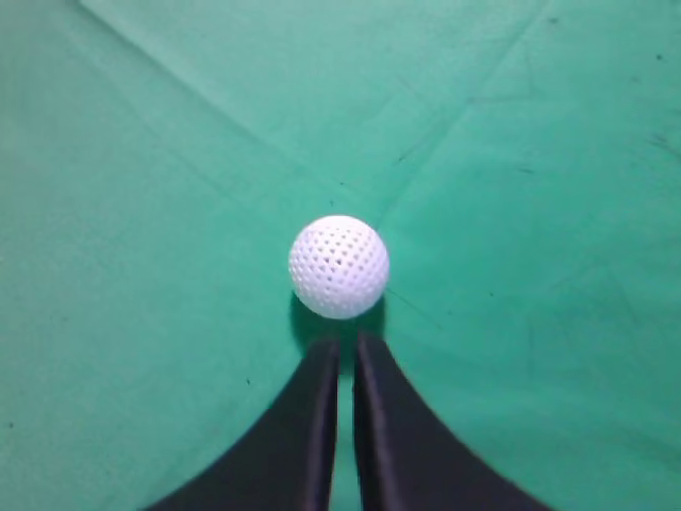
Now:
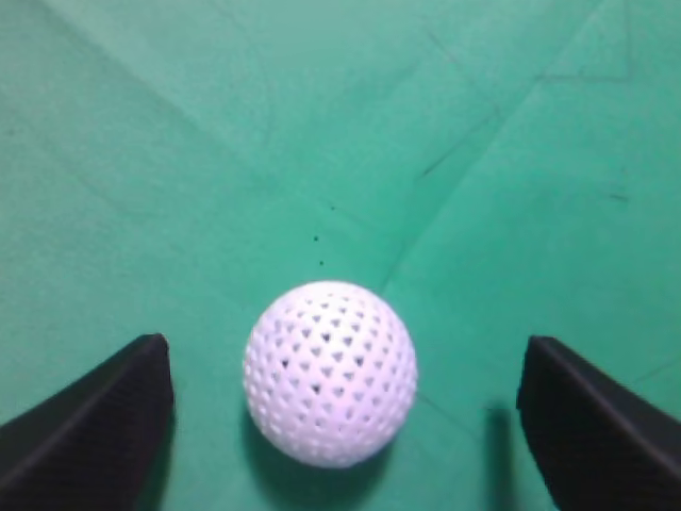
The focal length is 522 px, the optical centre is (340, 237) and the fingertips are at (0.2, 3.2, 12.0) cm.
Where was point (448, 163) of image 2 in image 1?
[414, 154]
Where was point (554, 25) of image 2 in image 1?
[479, 67]
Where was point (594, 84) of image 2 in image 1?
[507, 102]
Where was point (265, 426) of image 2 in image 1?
[301, 290]
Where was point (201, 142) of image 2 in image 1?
[261, 147]
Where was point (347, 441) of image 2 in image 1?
[349, 299]
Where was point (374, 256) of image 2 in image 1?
[369, 212]
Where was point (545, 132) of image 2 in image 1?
[476, 133]
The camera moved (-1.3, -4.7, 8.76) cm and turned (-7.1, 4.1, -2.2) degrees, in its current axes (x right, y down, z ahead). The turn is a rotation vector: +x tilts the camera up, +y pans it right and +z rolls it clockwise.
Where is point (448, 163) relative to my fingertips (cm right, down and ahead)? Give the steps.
Same point in image 1: (414, 154)
Lens distortion: small
With the camera's turn undone = (414, 154) rotated by (7.1, -4.1, 2.2) degrees = (382, 89)
Shift in y = 89 - 163 = -74 px
Pixels from centre = 89 - 237 = -148 px
Depth = (focal length * move down - pixels from centre * move ahead) / shift = (522 * (-4.7) - (-148) * 8.76) / (-74) = (-2453.4 - (-1296.48)) / (-74) = -1156.92 / (-74) = 15.6 cm
Right of the camera = (x - centre x) * depth / focal length = (448 - 340) * 15.6 / 522 = 3.2 cm
Down from the camera = (y - centre y) * depth / focal length = (163 - 237) * 15.6 / 522 = -2.2 cm
From the fingertips = (right, down, depth) - fingertips = (3.2, -2.2, 15.6) - (0.2, 3.2, 12.0) = (3.0, -5.4, 3.6) cm
Is that point where the fingertips would close? no
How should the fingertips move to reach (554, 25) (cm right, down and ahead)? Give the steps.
Same point in image 1: (479, 67)
Lens distortion: small
With the camera's turn undone = (479, 67) rotated by (7.1, -4.1, 2.2) degrees = (453, 1)
Shift in x = 453 - 554 = -101 px
Pixels from centre = 453 - 340 = 113 px
Depth = (focal length * move right - pixels from centre * move ahead) / shift = (522 * (-1.3) - 113 * 8.76) / (-101) = (-678.6 - 989.88) / (-101) = -1668.48 / (-101) = 16.5 cm
Right of the camera = (x - centre x) * depth / focal length = (554 - 340) * 16.5 / 522 = 6.8 cm
Down from the camera = (y - centre y) * depth / focal length = (25 - 237) * 16.5 / 522 = -6.7 cm
From the fingertips = (right, down, depth) - fingertips = (6.8, -6.7, 16.5) - (0.2, 3.2, 12.0) = (6.6, -9.9, 4.5) cm
Is that point where the fingertips would close? no
